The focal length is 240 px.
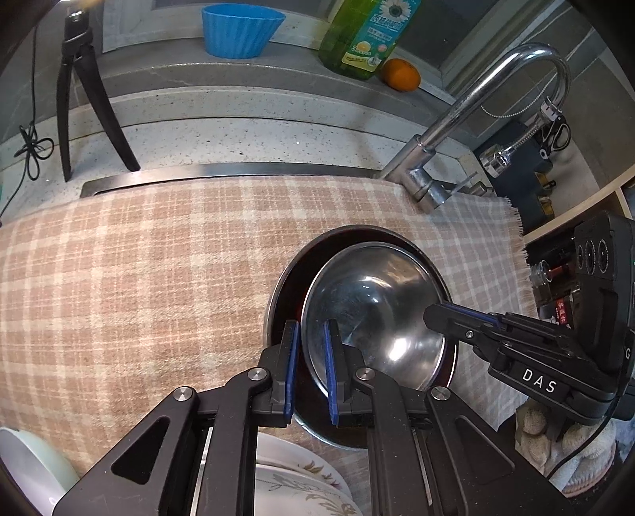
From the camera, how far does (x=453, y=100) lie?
44.7 centimetres

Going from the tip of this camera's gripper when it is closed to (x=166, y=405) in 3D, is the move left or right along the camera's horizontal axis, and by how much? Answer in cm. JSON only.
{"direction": "left", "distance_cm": 4.7}

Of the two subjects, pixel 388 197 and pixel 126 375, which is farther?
pixel 388 197

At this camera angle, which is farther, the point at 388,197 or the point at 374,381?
the point at 388,197

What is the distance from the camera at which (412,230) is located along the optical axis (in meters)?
0.282

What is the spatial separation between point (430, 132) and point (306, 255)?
227 mm

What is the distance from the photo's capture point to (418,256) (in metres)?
0.169

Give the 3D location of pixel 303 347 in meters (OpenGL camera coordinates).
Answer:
(-0.005, -0.043, -0.118)

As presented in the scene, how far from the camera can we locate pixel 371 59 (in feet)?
0.846

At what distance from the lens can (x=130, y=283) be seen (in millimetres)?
152

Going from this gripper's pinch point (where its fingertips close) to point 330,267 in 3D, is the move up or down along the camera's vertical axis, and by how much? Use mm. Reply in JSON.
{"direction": "up", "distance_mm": 32}

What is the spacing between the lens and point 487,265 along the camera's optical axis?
0.340 metres

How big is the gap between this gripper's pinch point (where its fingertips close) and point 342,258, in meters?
0.043

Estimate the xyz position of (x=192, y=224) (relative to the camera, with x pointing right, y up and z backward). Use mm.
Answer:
(-104, 33, -189)

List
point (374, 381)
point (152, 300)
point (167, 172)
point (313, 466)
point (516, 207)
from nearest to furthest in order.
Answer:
point (374, 381), point (313, 466), point (152, 300), point (167, 172), point (516, 207)

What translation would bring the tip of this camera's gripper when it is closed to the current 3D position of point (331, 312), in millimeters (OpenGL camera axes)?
(11, 4, -18)

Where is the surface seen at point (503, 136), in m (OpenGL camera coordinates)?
(0.478, 0.317, -0.410)

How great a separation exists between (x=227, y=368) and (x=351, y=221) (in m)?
0.185

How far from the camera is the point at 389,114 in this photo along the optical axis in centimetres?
35.8

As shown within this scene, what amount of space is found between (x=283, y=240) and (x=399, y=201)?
172 mm

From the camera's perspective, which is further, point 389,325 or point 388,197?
point 388,197

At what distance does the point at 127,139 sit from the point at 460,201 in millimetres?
535

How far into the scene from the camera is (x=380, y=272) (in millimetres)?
167

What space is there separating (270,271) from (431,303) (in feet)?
0.427

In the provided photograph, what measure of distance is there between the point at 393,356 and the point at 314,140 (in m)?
0.304

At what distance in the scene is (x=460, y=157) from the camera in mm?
501

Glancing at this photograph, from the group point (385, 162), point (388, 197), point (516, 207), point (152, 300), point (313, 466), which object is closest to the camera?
point (313, 466)
